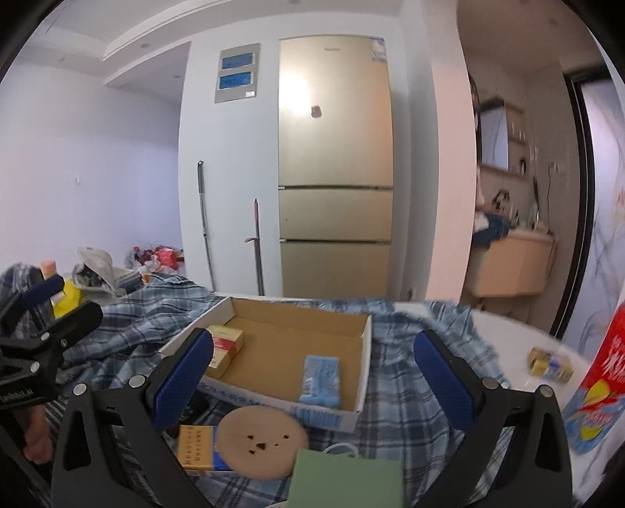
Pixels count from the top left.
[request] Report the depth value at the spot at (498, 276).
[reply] 1124 millimeters
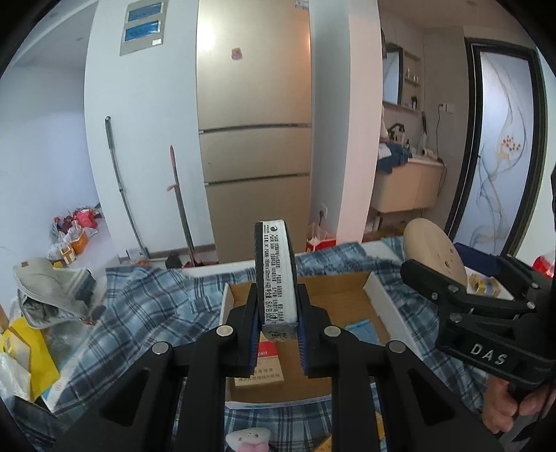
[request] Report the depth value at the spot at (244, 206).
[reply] 1039 millimeters
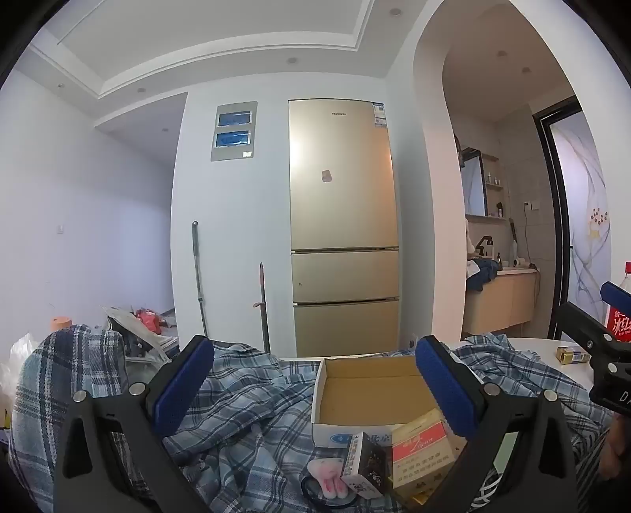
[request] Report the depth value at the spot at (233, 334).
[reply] 1640 millimeters
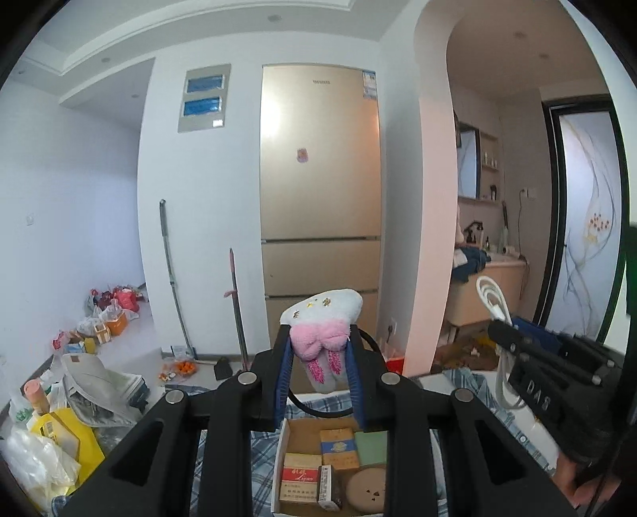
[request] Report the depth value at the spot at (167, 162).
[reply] 1269 millimeters
